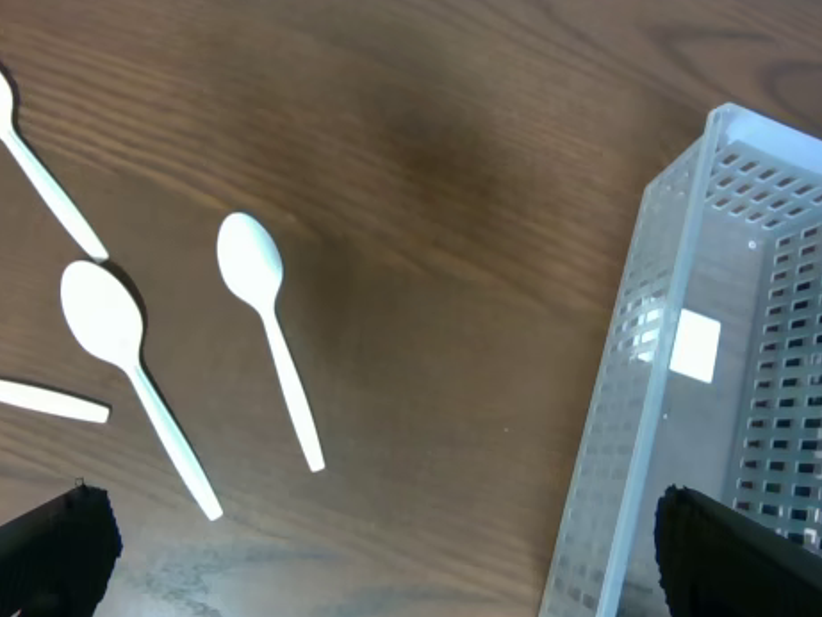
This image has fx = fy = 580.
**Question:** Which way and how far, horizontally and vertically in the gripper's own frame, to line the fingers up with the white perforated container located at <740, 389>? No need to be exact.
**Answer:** right 25 cm; down 15 cm

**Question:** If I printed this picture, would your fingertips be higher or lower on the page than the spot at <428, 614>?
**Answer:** higher

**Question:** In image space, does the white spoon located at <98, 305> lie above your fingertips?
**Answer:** yes

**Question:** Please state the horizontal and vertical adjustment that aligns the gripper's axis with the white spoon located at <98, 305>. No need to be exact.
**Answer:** left 17 cm; down 7 cm

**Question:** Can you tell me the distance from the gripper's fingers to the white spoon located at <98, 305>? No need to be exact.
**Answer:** 30 cm

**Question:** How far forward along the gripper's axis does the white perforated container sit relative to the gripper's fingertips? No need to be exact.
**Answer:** 26 cm

